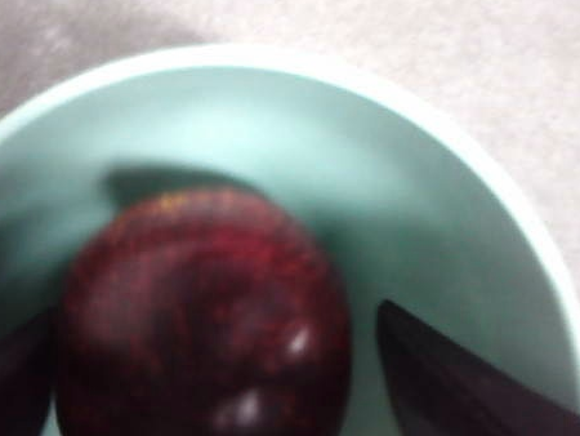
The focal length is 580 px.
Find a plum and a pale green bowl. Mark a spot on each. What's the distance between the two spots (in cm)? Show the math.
Plum: at (203, 338), depth: about 9.3 cm
Pale green bowl: at (471, 205), depth: about 10.9 cm
Difference in the image plane: about 5.3 cm
Depth difference = 10.9 - 9.3 = 1.6 cm
Total distance = sqrt(difference in the image plane^2 + depth difference^2) = sqrt(5.3^2 + 1.6^2) = 5.5 cm
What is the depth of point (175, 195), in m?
0.113
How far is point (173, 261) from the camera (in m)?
0.099
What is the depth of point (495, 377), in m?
0.089
